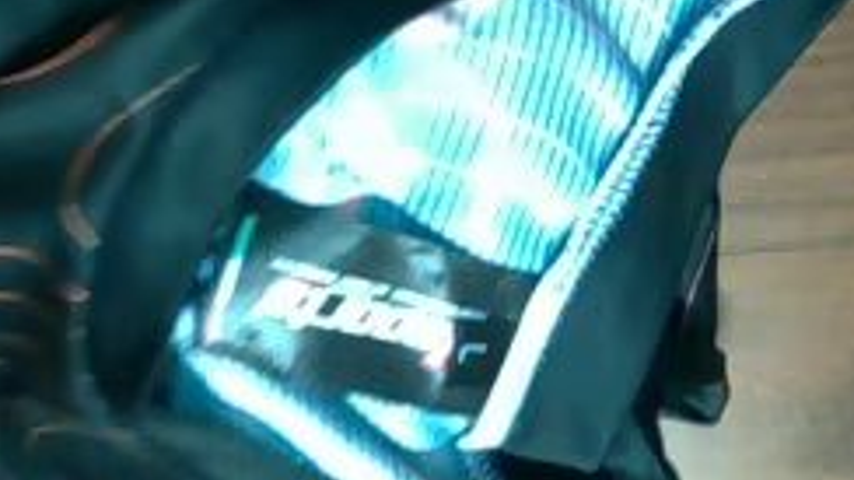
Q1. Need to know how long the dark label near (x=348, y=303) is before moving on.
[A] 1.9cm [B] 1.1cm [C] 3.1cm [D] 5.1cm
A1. [D] 5.1cm

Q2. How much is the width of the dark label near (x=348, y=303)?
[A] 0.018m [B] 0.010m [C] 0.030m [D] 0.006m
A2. [C] 0.030m

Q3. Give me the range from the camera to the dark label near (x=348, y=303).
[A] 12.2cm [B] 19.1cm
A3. [B] 19.1cm

